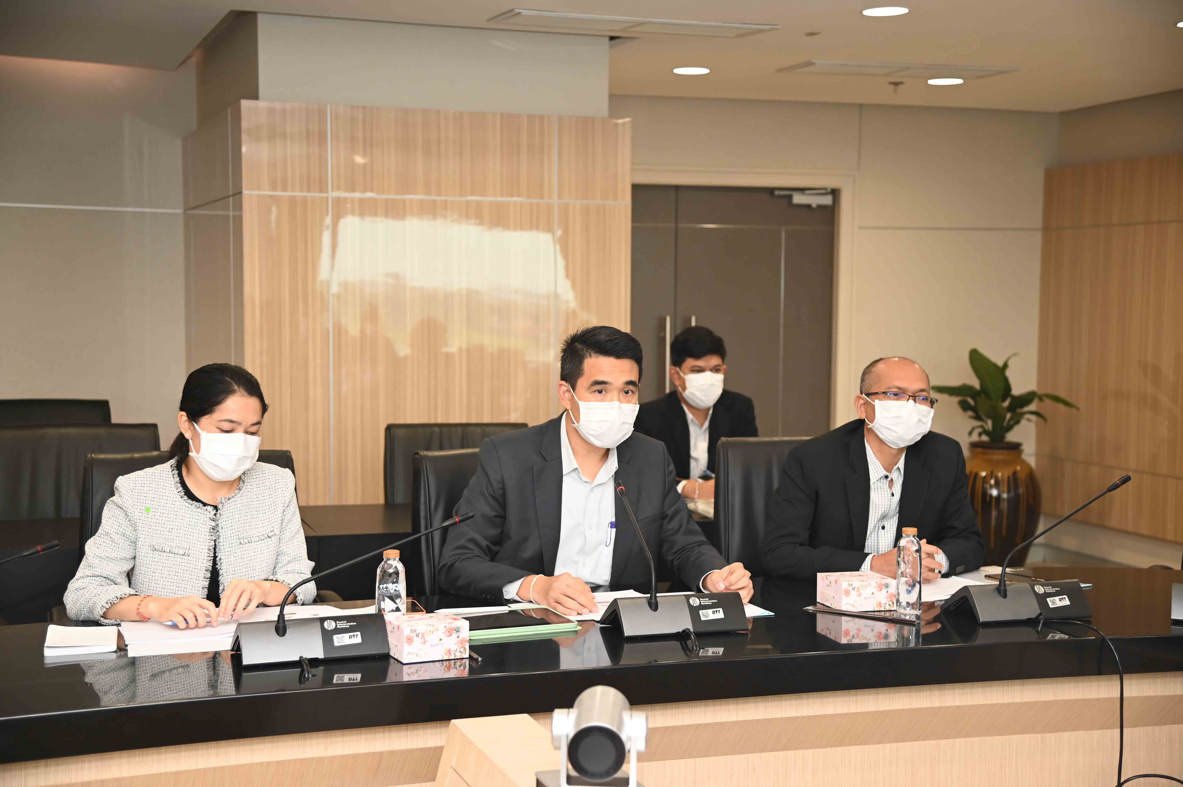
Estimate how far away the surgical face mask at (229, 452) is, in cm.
350.0
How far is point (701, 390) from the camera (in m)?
5.120
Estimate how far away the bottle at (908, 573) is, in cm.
342.0
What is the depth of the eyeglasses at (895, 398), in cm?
390.8
